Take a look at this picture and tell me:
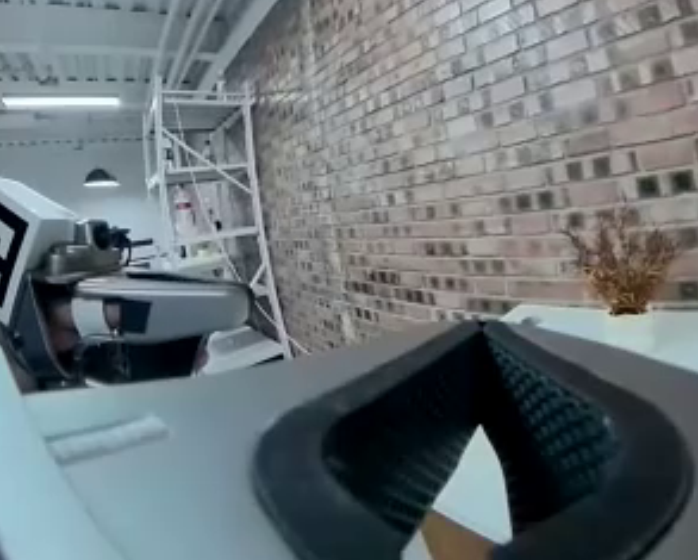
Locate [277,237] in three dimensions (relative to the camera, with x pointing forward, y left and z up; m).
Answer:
(2.371, 0.447, 0.253)

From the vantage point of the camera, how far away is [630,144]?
21.78 inches

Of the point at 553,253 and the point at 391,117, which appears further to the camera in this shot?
the point at 391,117

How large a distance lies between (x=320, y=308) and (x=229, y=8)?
2.603 meters

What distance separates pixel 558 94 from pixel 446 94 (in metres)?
0.374

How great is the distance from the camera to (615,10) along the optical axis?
1.504 feet

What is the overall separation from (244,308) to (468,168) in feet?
2.881

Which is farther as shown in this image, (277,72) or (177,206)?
(177,206)

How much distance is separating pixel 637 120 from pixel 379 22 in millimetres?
992

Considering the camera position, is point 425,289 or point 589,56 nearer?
point 589,56

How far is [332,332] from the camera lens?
2.021 meters

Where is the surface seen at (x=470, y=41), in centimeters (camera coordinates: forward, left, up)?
(80.7, -30.2, 64.8)

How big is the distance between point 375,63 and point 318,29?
52.9 cm

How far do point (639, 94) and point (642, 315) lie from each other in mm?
455

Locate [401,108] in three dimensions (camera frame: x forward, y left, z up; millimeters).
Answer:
(1125, -152, 568)

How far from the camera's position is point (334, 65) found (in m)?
1.412

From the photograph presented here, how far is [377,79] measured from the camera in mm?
1194

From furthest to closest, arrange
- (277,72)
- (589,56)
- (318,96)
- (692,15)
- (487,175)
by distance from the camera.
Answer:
(277,72)
(318,96)
(487,175)
(589,56)
(692,15)

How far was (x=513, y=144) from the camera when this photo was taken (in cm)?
80.3

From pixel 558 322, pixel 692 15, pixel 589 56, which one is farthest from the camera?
pixel 558 322

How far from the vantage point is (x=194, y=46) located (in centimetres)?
272.7

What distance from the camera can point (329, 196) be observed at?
1686 millimetres

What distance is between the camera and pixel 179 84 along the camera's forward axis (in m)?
3.628
